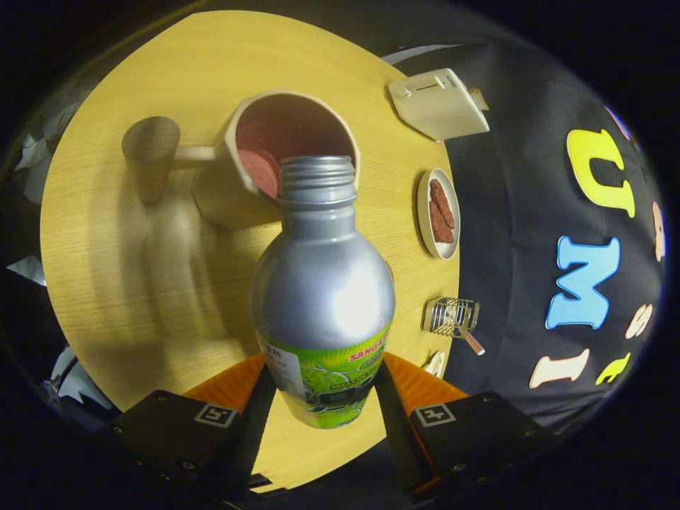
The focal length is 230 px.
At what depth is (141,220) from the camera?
0.140 metres

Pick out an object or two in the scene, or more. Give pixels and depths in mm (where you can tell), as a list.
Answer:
- bottle (323, 290): 75 mm
- round wooden table (152, 283): 146 mm
- white toaster (438, 103): 315 mm
- wire rack (452, 316)
- cup (281, 151): 182 mm
- small plate (438, 213): 439 mm

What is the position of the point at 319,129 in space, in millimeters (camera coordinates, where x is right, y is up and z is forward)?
(-15, 110, 154)

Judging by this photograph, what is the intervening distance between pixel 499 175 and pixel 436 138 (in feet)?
0.836

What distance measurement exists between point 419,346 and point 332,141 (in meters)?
0.427

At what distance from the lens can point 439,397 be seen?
0.265 ft

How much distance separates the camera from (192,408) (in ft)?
0.186

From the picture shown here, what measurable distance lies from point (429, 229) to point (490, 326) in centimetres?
51.0

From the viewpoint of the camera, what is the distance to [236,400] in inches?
3.04

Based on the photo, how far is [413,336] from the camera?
38.7 centimetres

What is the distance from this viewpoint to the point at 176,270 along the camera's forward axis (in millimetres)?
160

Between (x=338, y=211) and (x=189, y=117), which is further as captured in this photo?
(x=189, y=117)

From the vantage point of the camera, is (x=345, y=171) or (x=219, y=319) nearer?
(x=345, y=171)

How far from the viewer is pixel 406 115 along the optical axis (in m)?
0.382

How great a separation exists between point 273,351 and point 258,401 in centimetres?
3.5

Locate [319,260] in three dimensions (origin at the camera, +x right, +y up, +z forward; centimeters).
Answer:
(-0.7, -0.2, 7.8)

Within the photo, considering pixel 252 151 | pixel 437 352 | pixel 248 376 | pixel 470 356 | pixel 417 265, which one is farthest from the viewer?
pixel 470 356

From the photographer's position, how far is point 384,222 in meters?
0.339
